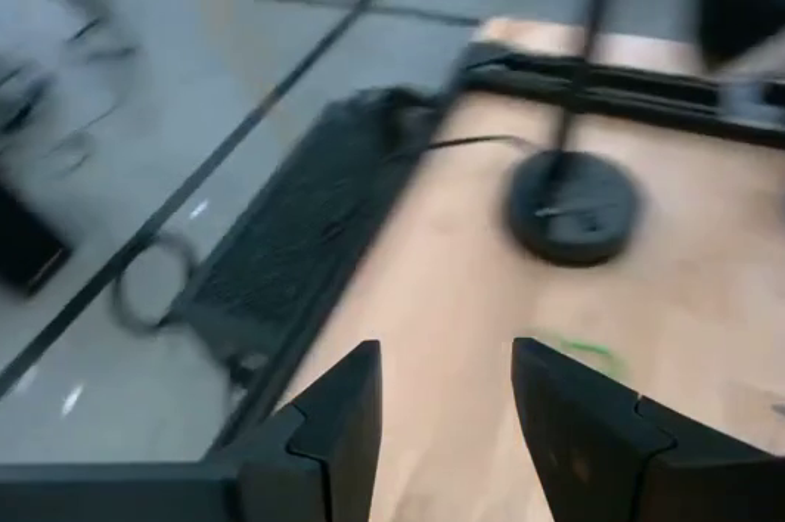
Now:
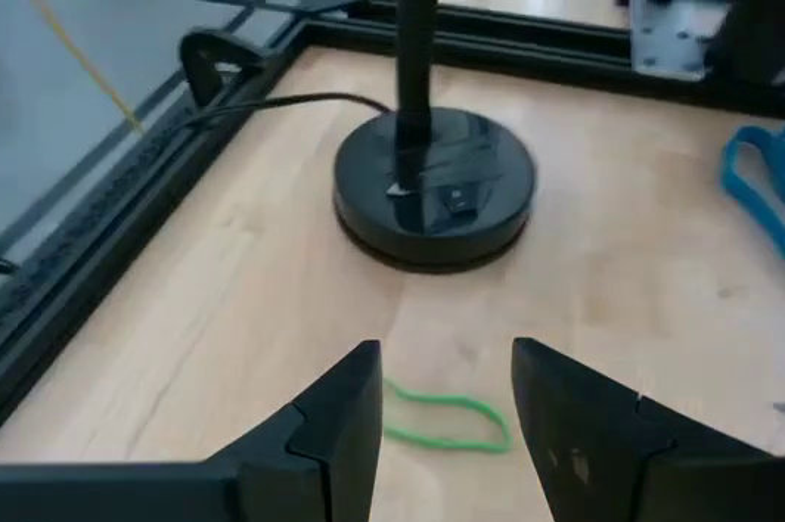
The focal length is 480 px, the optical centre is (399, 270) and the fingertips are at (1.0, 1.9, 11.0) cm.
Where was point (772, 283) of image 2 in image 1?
out of view
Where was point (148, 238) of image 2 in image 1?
[371, 239]
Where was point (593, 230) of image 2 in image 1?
[686, 244]
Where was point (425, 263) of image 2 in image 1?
[563, 259]
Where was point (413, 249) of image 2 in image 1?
[555, 251]
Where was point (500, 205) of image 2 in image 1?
[616, 225]
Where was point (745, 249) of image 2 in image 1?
out of view
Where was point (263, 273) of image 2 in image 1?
[456, 261]
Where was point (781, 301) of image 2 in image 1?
out of view
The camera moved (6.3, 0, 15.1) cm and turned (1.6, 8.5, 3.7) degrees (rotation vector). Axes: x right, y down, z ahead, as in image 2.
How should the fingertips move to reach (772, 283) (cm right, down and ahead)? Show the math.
In image 1: out of view, so can't triangulate
Depth by eye: about 26.7 cm
Right of the camera: about 21.1 cm
Down from the camera: about 0.8 cm
From the fingertips = (right, down, depth) - fingertips = (21.1, 0.8, 26.7) - (1.0, 1.9, 11.0) = (20.1, -1.1, 15.7) cm
Is that point where the fingertips would close? no
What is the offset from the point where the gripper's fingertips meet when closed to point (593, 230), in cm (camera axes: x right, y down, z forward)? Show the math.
In image 1: (686, 244)
Lens distortion: small, but the parallax is too slight for a reliable depth
Depth by eye: about 29.3 cm
Right of the camera: about 12.0 cm
Down from the camera: about -2.4 cm
From the fingertips = (right, down, depth) - fingertips = (12.0, -2.4, 29.3) - (1.0, 1.9, 11.0) = (11.0, -4.3, 18.3) cm
Is that point where the fingertips would close? no
